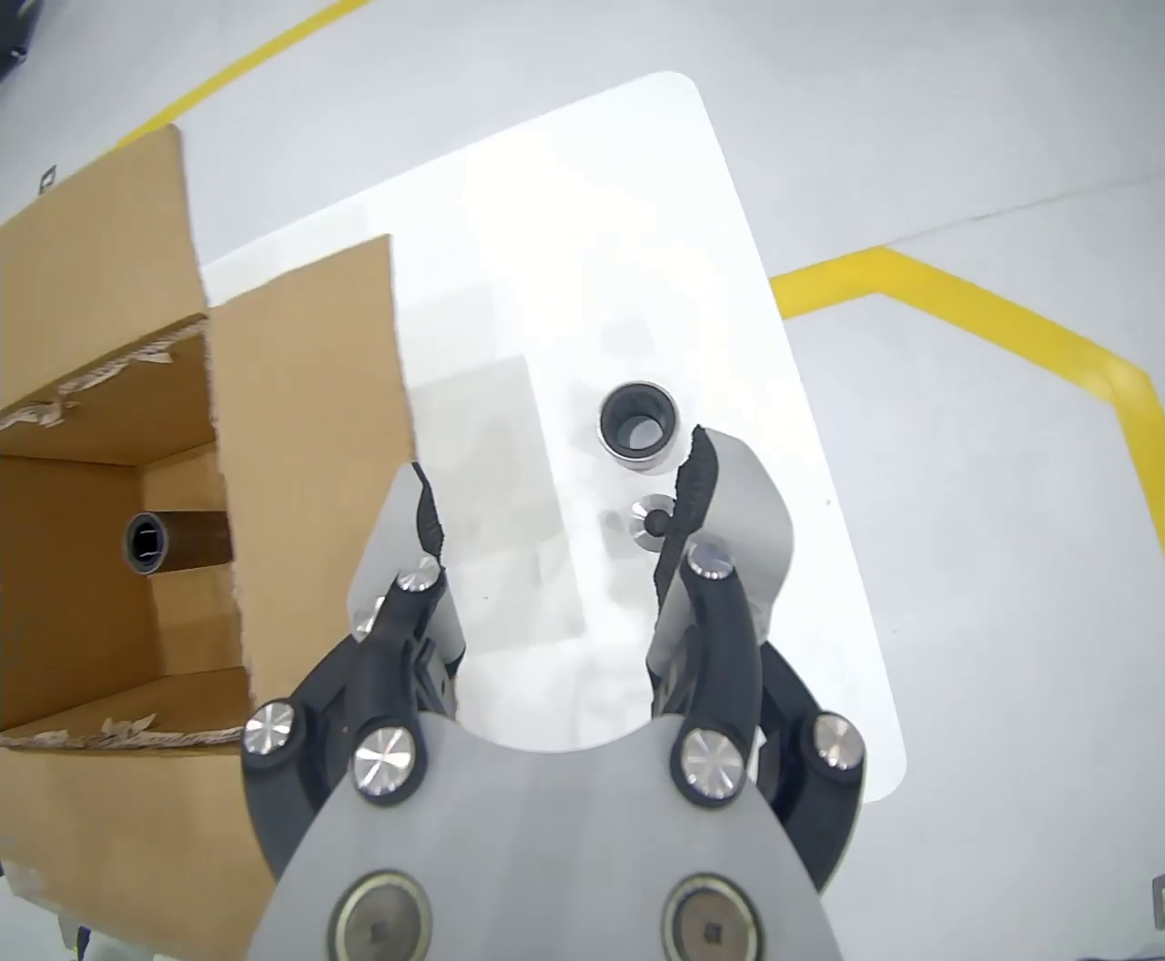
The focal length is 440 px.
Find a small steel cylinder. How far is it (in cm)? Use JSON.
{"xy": [164, 541], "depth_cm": 33.0}
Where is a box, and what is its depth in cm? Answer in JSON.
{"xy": [265, 409], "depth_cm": 21.7}
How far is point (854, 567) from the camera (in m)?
0.30
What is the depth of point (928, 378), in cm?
81.4
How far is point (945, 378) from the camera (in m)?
0.81
